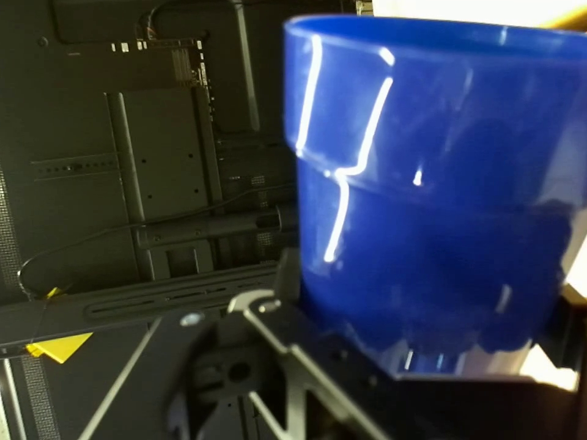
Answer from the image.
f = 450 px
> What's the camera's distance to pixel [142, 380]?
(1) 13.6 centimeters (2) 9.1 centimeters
2
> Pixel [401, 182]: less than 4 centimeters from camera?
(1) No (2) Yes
1
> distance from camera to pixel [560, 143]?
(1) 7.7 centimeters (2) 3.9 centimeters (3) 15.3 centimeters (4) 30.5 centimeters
1
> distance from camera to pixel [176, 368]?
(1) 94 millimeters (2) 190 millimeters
1
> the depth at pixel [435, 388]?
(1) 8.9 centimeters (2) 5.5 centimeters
1
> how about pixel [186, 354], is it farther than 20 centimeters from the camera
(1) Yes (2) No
2
